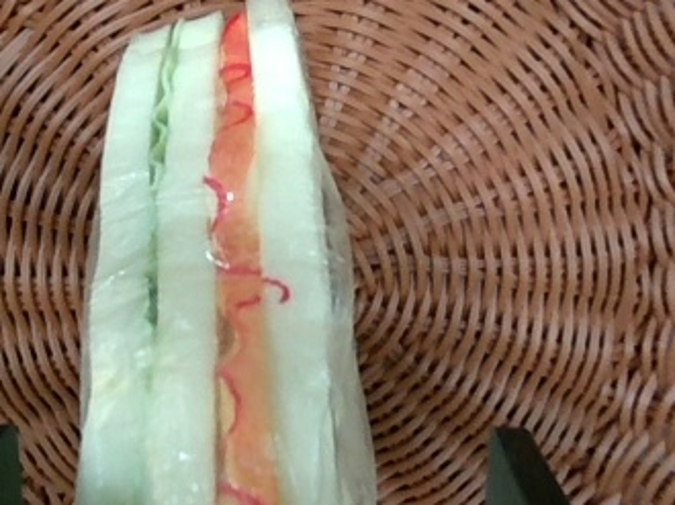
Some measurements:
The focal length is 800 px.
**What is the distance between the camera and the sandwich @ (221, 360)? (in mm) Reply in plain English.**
The sandwich @ (221, 360) lies at roughly 150 mm from the camera.

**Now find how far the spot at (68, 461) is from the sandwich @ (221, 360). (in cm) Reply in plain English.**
The distance from the sandwich @ (221, 360) to the spot at (68, 461) is 13.2 cm.

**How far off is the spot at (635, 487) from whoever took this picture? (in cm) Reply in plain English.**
Measured from the camera, the spot at (635, 487) is 23.8 cm away.

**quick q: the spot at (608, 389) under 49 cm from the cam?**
Yes

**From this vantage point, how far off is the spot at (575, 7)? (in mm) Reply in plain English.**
In this image, the depth of the spot at (575, 7) is roughly 223 mm.

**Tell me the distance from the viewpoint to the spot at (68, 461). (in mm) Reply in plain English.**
From the viewpoint of this photo, the spot at (68, 461) is 256 mm away.

